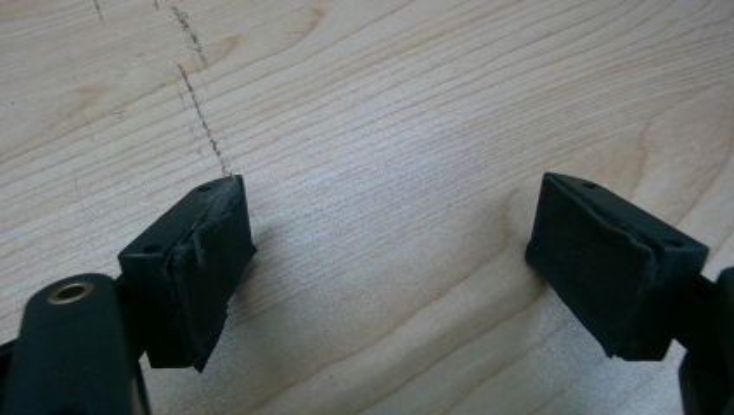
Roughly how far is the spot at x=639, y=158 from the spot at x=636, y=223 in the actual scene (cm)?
6.6
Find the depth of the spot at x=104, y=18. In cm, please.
14.3
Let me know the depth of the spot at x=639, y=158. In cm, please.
11.7
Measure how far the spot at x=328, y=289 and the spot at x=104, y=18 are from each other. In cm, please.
13.7
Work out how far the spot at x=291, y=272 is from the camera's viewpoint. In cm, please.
10.2
